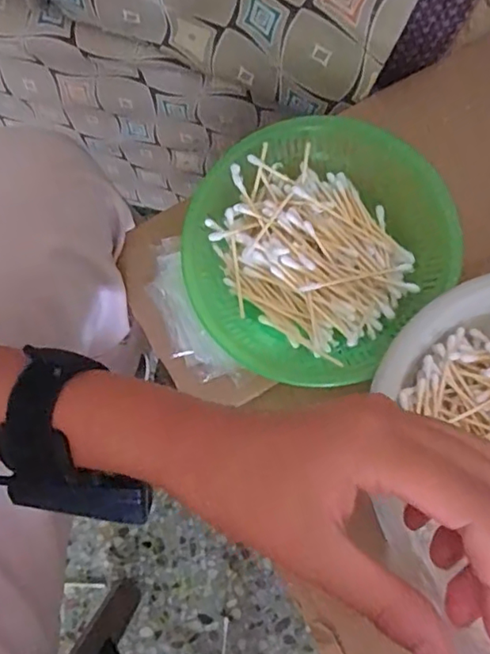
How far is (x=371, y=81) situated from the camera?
398 mm

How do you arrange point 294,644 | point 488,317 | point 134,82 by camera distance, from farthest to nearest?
1. point 294,644
2. point 134,82
3. point 488,317

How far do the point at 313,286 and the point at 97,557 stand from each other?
22.41 inches

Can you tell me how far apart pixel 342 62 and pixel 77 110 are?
32.4 centimetres

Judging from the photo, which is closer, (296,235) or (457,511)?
(457,511)

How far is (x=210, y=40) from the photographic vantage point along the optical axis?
17.53 inches

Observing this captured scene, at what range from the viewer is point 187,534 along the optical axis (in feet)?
2.473

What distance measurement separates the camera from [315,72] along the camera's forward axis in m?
0.414

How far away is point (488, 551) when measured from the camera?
0.557ft

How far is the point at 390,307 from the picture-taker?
0.347 meters

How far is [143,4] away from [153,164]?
0.839 feet

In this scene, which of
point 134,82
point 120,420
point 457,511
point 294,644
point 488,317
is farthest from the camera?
point 294,644

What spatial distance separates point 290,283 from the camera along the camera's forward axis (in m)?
0.347

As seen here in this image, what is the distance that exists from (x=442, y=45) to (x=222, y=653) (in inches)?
27.87

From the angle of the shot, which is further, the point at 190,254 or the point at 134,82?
the point at 134,82

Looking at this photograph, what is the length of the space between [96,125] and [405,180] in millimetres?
405

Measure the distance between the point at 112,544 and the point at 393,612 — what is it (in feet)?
2.082

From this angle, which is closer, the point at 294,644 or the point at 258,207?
the point at 258,207

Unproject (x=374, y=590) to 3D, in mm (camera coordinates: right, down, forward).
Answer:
(43, 87, 190)

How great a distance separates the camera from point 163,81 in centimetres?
52.1

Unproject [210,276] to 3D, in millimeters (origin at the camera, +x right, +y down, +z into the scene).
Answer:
(-22, -32, 354)

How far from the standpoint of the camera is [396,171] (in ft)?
1.153

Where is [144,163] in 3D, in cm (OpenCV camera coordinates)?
(-12.4, -20.2, 68.2)
